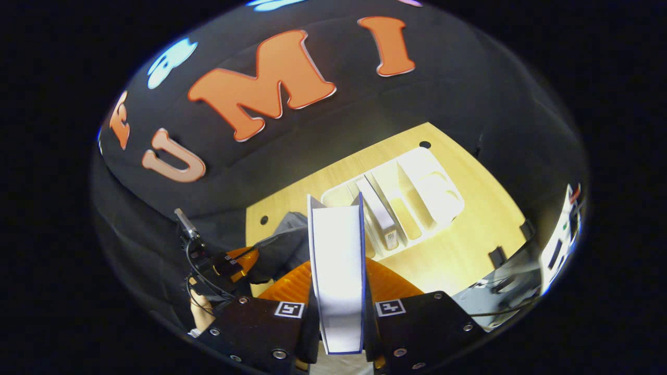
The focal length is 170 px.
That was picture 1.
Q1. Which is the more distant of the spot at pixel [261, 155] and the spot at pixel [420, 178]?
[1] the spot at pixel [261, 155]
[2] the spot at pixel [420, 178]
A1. 1

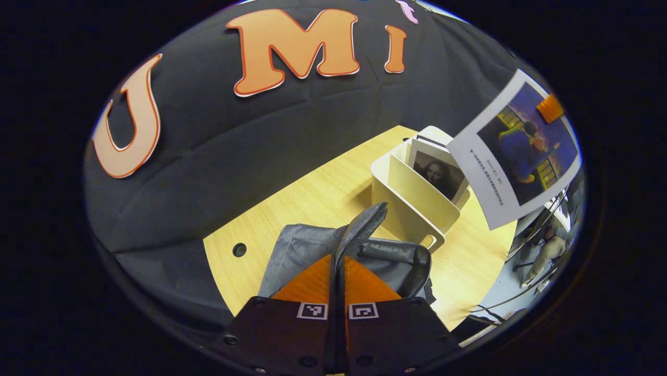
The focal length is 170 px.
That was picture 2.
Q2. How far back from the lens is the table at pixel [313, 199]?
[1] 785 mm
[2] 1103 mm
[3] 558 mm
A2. 3

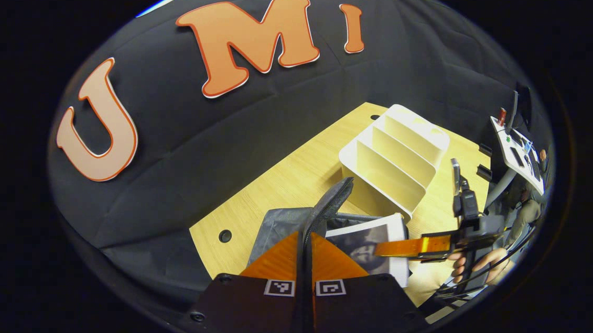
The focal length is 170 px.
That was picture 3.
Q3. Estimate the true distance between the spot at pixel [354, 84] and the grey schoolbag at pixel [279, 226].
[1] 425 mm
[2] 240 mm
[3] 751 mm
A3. 3

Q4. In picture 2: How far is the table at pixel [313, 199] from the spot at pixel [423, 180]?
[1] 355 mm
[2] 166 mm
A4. 1

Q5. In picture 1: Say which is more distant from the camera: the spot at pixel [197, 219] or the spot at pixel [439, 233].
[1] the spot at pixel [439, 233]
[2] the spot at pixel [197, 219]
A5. 2

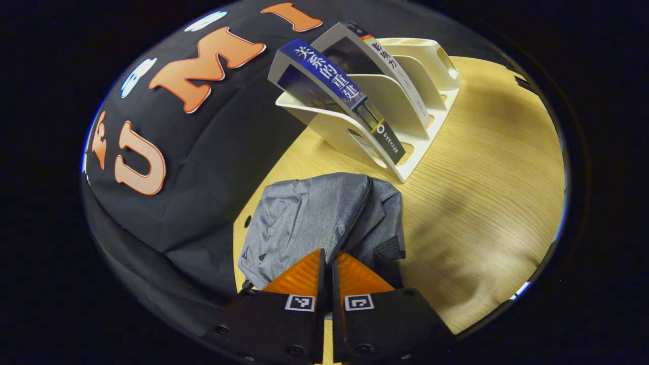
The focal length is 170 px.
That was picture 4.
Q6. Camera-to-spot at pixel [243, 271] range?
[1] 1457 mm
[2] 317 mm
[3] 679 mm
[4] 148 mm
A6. 2

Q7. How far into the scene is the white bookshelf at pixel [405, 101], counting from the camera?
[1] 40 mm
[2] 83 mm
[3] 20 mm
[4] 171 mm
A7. 4

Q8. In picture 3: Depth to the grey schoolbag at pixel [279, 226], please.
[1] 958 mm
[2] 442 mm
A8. 2

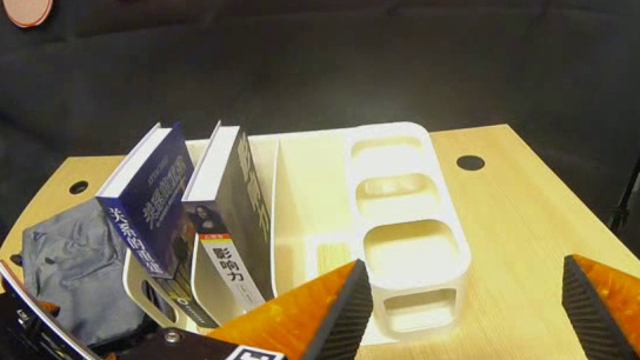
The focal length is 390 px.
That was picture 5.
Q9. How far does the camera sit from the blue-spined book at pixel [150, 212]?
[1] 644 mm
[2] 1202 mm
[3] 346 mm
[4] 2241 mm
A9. 3

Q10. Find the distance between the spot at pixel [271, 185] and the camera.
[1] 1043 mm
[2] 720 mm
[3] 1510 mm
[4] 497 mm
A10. 4

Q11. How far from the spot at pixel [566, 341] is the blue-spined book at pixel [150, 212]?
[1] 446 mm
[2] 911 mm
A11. 1

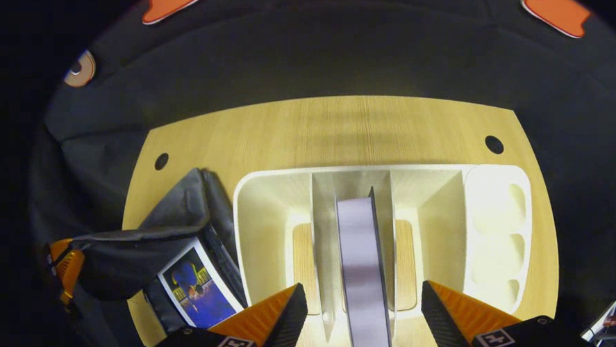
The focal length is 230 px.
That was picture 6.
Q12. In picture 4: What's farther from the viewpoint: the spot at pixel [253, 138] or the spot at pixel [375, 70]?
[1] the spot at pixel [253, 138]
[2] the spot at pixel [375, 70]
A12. 1

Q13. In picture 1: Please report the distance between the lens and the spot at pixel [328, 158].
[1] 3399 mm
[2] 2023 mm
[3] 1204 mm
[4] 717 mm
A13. 4

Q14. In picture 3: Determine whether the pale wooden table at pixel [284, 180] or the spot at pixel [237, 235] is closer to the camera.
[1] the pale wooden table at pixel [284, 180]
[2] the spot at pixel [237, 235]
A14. 2

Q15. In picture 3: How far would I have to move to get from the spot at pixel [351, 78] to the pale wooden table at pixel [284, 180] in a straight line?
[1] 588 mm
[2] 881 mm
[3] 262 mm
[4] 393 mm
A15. 1

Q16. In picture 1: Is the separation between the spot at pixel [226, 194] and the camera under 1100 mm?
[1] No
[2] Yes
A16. 2

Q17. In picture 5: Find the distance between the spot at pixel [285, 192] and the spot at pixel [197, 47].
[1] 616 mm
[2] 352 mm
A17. 2

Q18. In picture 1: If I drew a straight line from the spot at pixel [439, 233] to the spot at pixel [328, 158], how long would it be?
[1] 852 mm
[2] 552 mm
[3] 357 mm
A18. 2

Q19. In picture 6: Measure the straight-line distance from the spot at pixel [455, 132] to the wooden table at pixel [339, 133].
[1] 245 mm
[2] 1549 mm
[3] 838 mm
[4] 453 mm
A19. 1

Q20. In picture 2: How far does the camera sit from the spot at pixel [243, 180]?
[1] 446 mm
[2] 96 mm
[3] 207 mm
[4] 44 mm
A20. 1

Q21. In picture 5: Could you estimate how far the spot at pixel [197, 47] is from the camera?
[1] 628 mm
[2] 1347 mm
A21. 1

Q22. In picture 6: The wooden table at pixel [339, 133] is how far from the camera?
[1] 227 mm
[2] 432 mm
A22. 2

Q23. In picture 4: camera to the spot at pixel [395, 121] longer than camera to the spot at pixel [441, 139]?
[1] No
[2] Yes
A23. 2

